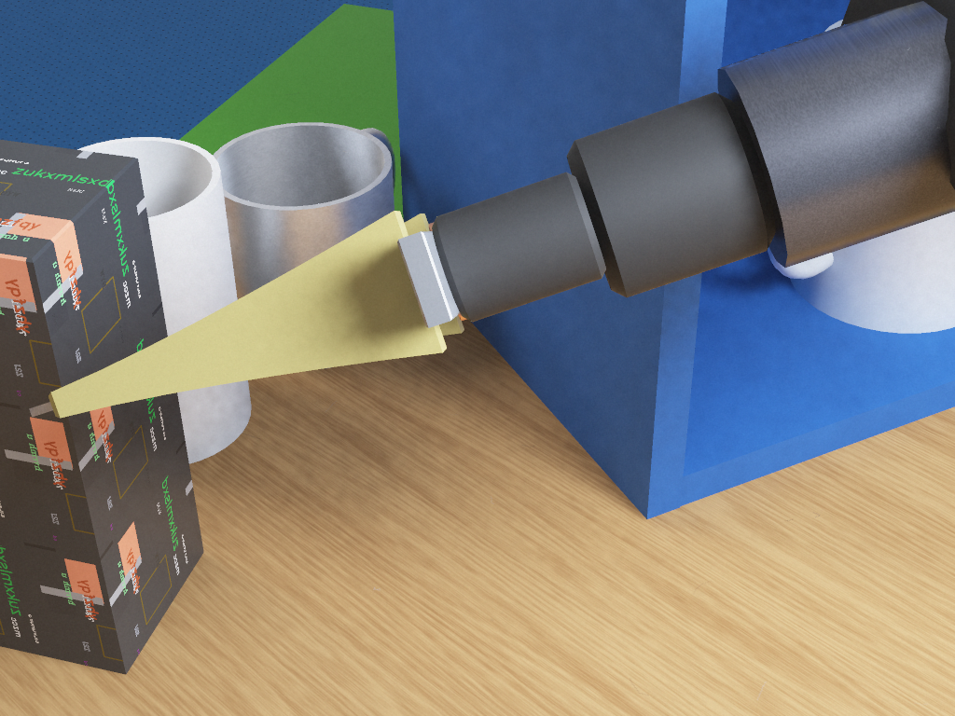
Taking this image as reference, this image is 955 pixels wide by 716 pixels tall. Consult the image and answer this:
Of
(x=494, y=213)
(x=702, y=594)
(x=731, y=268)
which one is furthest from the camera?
(x=731, y=268)

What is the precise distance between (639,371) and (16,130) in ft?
6.227

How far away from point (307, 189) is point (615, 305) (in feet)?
0.649

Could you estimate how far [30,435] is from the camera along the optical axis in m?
0.434

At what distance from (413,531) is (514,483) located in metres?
0.047

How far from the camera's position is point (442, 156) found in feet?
2.085

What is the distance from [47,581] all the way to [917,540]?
0.312m

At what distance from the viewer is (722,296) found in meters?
0.647

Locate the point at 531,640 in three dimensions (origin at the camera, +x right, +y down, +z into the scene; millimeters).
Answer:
(19, 98, 501)

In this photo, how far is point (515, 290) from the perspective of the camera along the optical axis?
1.061 ft

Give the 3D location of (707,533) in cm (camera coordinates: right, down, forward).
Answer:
(8.6, 6.6, 54.3)

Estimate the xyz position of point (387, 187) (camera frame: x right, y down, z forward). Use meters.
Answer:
(-0.038, -0.072, 0.610)

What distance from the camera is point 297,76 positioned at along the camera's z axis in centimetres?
87.5

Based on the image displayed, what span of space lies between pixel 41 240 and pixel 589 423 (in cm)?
24.5

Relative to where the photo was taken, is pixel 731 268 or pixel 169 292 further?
pixel 731 268

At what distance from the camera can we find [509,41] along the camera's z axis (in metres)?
0.544

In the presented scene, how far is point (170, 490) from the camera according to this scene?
1.642 feet

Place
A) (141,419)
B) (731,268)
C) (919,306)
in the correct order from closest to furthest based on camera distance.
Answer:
1. (141,419)
2. (919,306)
3. (731,268)

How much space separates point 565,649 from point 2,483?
194mm

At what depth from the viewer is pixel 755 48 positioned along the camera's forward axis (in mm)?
747

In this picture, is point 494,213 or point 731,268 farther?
point 731,268

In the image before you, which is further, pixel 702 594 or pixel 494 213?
pixel 702 594

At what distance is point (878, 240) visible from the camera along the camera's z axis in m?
0.600
